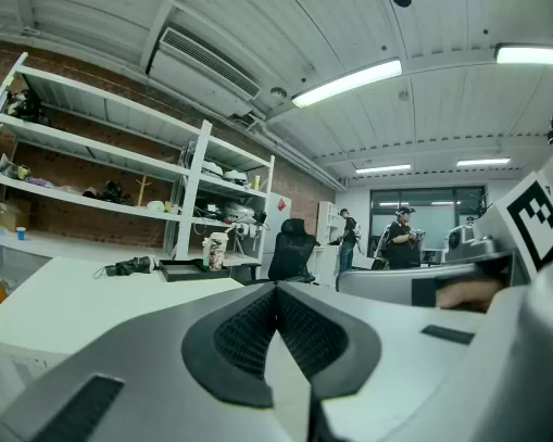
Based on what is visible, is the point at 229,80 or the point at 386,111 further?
the point at 386,111

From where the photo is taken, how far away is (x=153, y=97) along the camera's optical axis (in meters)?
1.386

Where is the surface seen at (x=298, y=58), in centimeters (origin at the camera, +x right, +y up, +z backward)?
(25.2, 175.9, -127.6)

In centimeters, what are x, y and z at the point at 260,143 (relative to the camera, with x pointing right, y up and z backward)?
(-29.7, 141.4, -278.9)

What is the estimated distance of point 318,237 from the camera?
439.2 cm

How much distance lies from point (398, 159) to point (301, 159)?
2.403 metres

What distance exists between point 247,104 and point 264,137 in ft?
2.319

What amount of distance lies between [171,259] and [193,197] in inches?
25.22

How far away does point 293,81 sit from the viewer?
1.633m

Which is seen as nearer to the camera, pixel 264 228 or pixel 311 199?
pixel 264 228

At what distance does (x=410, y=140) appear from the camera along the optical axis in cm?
238.6

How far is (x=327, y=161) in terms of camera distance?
3.647 m

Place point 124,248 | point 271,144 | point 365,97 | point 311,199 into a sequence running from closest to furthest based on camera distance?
1. point 124,248
2. point 365,97
3. point 271,144
4. point 311,199

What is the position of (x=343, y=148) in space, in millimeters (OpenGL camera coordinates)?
(1469, 1548, -3186)

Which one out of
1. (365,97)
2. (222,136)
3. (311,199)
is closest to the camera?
(365,97)

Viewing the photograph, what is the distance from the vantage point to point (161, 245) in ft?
5.577

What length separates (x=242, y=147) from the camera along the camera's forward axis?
2.506 meters

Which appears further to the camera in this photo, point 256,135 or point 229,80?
point 256,135

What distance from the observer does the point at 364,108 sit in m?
1.903

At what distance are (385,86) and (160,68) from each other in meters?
2.678

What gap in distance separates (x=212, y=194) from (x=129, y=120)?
4.424 ft

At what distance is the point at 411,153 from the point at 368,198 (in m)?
2.412

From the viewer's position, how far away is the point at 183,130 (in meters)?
1.336
